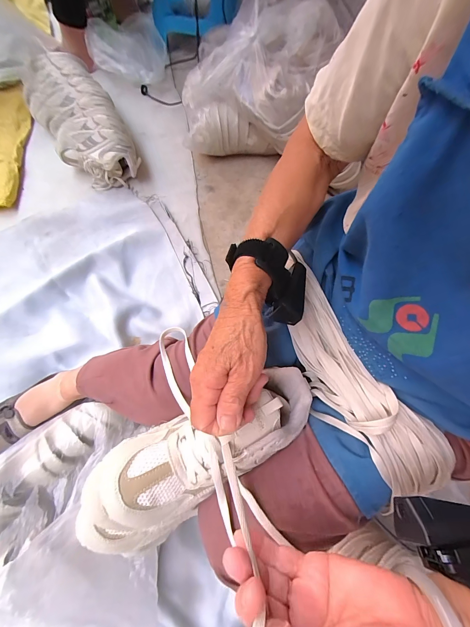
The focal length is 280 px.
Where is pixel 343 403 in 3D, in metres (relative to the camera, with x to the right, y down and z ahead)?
(0.122, 0.101, 0.315)

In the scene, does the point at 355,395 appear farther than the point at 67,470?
No

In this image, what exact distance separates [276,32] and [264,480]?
1.014 metres

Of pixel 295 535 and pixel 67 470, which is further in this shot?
pixel 67 470

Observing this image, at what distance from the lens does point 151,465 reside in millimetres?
270

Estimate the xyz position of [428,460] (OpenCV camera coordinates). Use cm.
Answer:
(20.2, 15.3, 29.2)

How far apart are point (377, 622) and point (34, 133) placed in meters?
1.286

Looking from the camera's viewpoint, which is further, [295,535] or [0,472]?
[0,472]

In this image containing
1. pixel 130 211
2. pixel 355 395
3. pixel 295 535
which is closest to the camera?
pixel 295 535

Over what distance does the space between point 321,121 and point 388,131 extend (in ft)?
0.207

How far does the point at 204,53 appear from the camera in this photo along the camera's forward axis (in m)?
0.985

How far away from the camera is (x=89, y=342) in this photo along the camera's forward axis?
0.691 meters

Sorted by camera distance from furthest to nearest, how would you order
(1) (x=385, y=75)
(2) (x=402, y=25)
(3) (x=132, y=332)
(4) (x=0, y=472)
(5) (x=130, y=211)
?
(5) (x=130, y=211) → (3) (x=132, y=332) → (4) (x=0, y=472) → (1) (x=385, y=75) → (2) (x=402, y=25)

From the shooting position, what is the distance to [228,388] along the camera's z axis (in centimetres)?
23.2

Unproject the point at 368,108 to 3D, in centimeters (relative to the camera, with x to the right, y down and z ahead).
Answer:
(10.8, -16.6, 22.7)

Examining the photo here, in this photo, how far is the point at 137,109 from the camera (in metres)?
1.071

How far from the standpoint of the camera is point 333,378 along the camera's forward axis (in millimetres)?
325

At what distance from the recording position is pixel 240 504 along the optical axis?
222 millimetres

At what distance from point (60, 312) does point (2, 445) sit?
0.317 m

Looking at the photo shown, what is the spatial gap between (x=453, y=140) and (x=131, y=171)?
86.7cm

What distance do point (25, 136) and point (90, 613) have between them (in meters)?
1.270

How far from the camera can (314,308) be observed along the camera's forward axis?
0.342 m

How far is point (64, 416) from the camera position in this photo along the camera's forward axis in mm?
506
